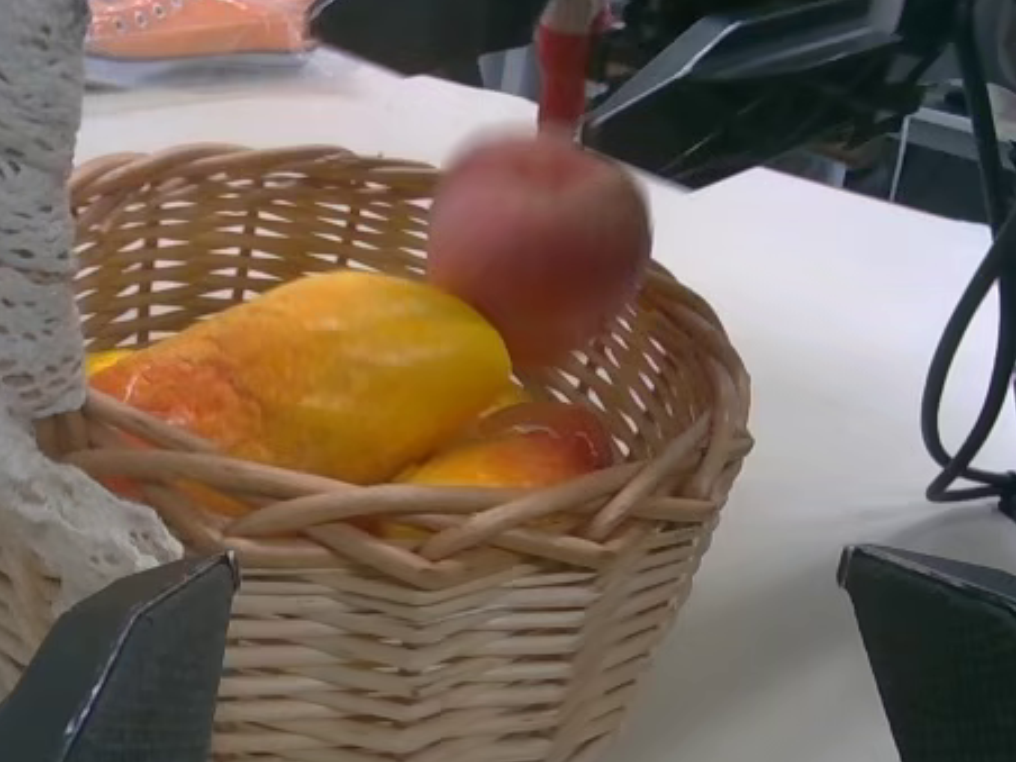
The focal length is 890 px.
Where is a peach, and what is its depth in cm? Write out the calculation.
Position in the image: (540, 243)
Opposite edges: (457, 156), (616, 312)
Apparent size = sqrt((616 - 457)**2 + (312 - 156)**2) = 223 px
Physical size ~ 6.0 cm
Distance = focal length * physical size / apparent size = 890 * 6.0 / 223 = 23.9 cm
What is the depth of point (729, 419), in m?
0.204
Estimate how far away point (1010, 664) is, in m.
0.072
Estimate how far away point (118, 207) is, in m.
0.249
